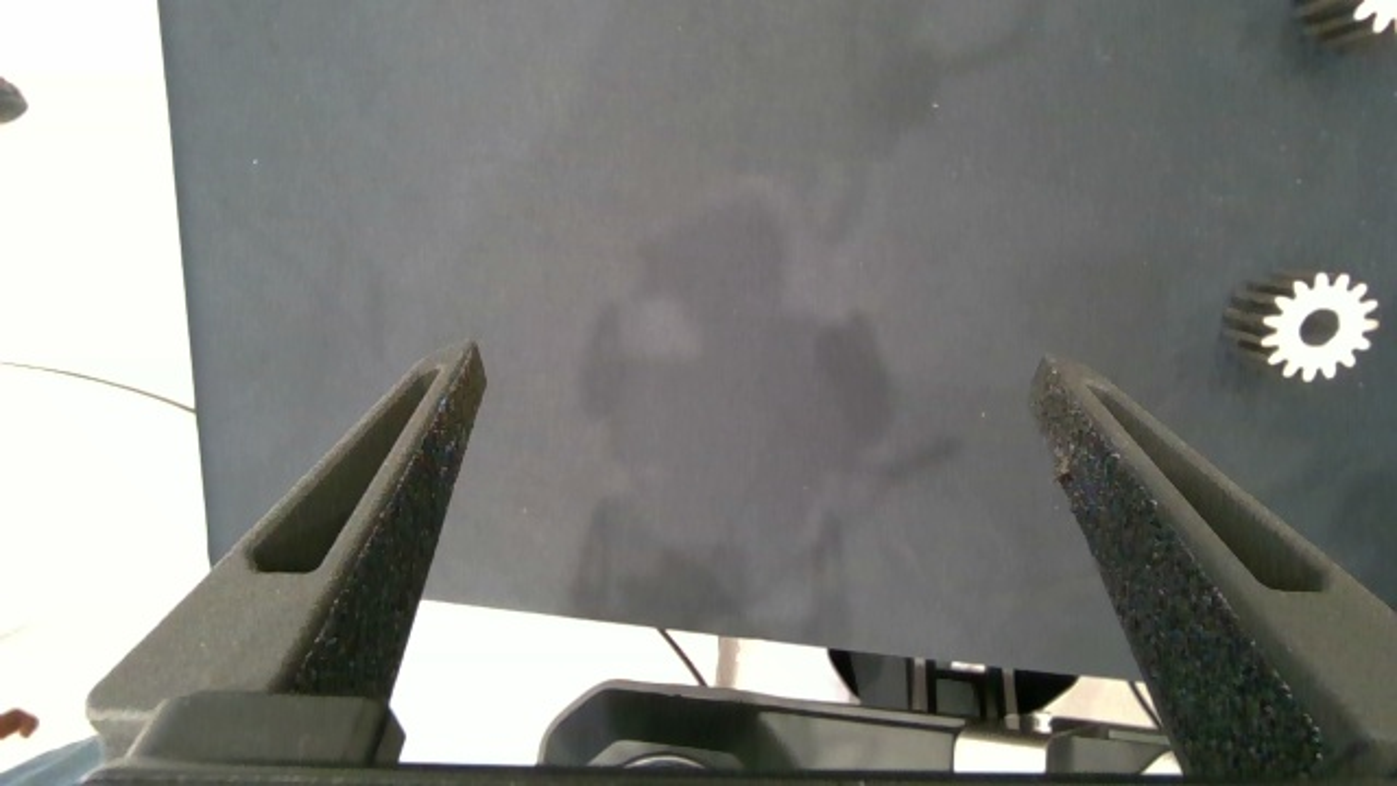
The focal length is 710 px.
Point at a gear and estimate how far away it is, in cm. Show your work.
Position in the image: (1297, 319)
Edge pixels: (1300, 276), (1300, 376)
Apparent span = 376 − 276 = 100 px
True span ≈ 4.1 cm
Depth = focal length × true span ÷ apparent span = 710 × 4.1 ÷ 100 = 29.1 cm
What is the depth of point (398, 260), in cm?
31.2
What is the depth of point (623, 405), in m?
0.324
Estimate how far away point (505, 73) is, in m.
0.292
